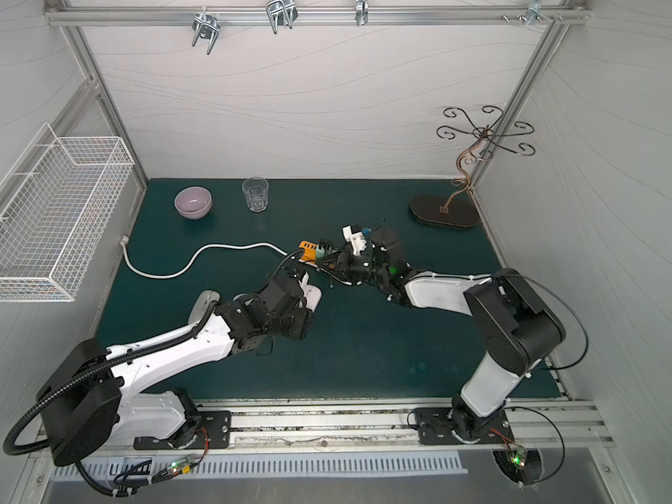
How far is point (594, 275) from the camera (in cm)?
77.9
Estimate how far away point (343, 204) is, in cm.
117.0
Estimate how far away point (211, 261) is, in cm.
103.3
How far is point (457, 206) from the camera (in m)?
1.12
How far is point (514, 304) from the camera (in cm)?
54.5
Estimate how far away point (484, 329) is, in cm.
50.7
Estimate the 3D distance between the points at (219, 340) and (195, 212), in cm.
59.6
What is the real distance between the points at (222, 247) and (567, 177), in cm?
93.6
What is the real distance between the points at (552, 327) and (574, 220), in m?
0.47
